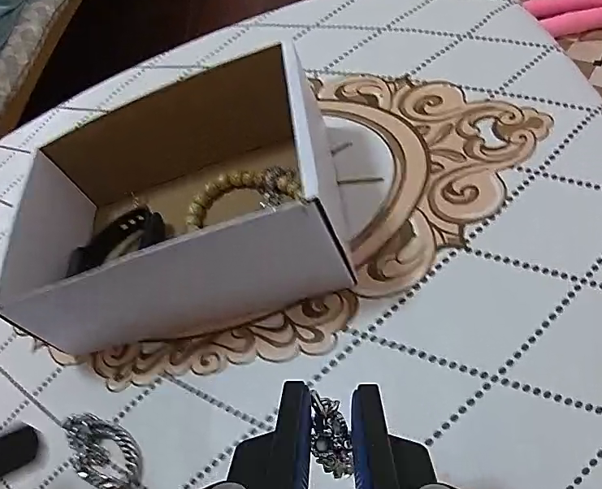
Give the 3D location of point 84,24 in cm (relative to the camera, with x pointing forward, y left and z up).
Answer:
(175.2, 88.0, 89.1)

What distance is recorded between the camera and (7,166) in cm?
43.8

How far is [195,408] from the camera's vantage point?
0.758 ft

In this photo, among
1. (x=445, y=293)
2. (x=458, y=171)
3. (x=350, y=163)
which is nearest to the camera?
(x=445, y=293)

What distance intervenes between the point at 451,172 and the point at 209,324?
15.0cm

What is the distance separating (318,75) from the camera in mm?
341

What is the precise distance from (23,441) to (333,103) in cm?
26.2

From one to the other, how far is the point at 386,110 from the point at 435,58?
0.194 ft

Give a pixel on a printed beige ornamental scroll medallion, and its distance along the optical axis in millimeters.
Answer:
(439, 174), 259 millimeters

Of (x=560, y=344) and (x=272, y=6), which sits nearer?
(x=560, y=344)

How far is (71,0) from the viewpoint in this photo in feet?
3.02

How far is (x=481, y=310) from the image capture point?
0.694 ft

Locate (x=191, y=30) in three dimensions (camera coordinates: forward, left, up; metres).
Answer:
(1.379, 0.333, 0.641)

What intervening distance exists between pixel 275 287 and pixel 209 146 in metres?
0.12

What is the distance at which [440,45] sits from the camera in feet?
1.04

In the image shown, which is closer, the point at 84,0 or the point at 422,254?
the point at 422,254

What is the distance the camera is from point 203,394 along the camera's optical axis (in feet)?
0.77

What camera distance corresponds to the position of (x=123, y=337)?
0.26 m
